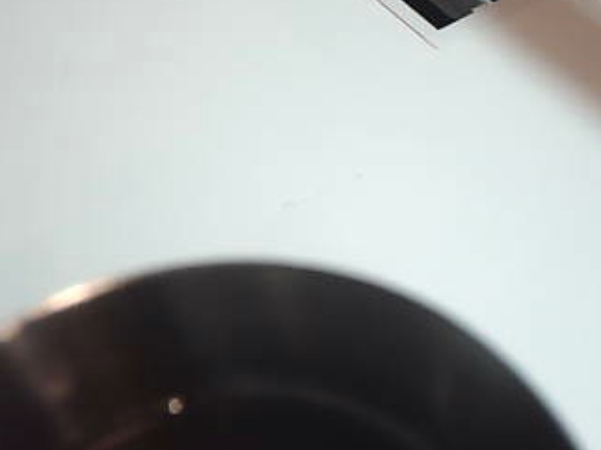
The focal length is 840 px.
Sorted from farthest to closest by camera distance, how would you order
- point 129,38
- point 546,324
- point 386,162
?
1. point 129,38
2. point 386,162
3. point 546,324

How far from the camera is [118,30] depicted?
51.0 centimetres

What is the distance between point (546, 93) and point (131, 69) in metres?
0.253

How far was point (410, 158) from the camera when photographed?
475mm

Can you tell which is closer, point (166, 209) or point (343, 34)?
point (166, 209)

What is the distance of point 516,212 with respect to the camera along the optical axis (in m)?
0.460

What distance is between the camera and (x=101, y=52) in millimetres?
497

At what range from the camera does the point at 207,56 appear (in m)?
0.505

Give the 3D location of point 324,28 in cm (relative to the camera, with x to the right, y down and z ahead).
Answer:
(1.5, -12.5, 53.5)

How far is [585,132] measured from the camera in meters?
0.505

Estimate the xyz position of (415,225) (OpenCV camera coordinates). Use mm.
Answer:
(61, 1, 446)

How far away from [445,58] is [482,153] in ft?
0.266

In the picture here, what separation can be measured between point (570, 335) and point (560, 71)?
0.665ft

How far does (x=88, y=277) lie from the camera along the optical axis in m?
0.406

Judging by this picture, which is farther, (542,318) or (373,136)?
(373,136)

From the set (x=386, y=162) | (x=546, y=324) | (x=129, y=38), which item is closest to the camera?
(x=546, y=324)

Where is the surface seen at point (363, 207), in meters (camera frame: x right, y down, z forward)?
(0.034, -0.009, 0.450)

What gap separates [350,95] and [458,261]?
12.7cm

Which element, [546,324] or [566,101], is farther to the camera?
[566,101]

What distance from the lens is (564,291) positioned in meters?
0.431

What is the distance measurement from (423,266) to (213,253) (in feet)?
0.348

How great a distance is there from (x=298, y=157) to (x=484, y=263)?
4.60 inches

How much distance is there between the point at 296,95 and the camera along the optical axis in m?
0.495
